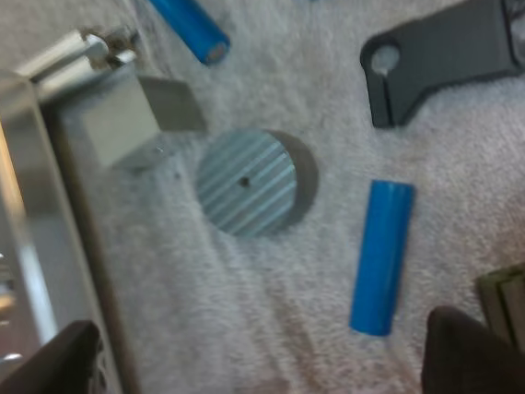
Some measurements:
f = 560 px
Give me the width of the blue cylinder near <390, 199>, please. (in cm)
~1.7 cm.
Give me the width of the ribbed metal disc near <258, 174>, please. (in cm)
~5.4 cm.
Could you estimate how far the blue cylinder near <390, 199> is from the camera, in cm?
~23.4 cm.
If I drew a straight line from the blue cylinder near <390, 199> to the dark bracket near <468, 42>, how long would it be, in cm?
~6.8 cm.
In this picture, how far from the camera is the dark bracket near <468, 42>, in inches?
~8.7 in.
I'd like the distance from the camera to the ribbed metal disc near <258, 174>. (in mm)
~244 mm.
